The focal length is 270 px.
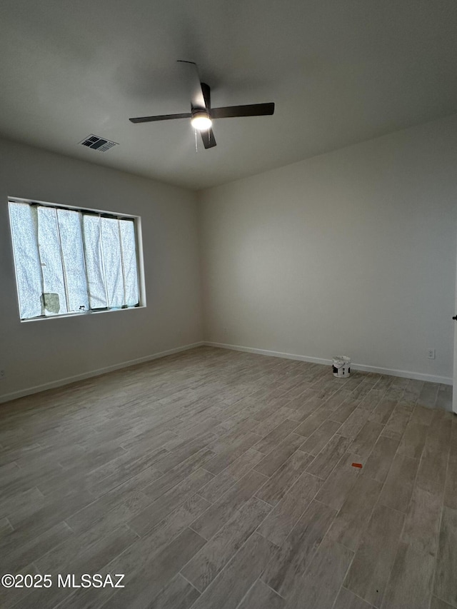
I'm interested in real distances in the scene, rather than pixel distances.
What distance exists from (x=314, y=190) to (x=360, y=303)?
69.6 inches

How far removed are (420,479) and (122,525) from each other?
1864mm

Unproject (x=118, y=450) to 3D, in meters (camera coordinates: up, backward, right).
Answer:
(-1.19, -2.25, -0.90)

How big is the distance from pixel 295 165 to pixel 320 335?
262 centimetres

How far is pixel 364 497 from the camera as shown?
1664 mm

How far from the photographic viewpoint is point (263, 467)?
1962mm

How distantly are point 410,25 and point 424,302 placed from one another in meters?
2.60

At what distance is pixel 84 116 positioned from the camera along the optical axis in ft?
9.11

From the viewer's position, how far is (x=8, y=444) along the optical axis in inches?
93.7

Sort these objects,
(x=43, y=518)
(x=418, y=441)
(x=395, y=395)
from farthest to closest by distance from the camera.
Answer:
(x=395, y=395)
(x=418, y=441)
(x=43, y=518)

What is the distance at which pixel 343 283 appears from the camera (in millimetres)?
3875

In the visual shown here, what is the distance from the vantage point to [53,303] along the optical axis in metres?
3.71

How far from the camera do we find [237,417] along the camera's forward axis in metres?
2.68

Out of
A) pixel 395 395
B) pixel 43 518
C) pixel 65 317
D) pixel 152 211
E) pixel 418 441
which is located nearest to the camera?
pixel 43 518

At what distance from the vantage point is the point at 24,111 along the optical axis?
8.68 ft

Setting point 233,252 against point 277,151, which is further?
point 233,252

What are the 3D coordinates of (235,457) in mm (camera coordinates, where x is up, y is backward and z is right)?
(-1159, -2086, 57)

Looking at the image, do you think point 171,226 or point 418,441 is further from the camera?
point 171,226

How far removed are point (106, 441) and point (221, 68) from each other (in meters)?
3.27

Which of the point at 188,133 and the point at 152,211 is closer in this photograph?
the point at 188,133

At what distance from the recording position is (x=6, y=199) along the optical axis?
127 inches

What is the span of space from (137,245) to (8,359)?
2.42m

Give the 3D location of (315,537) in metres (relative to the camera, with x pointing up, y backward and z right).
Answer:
(-1.20, -1.42, 0.45)
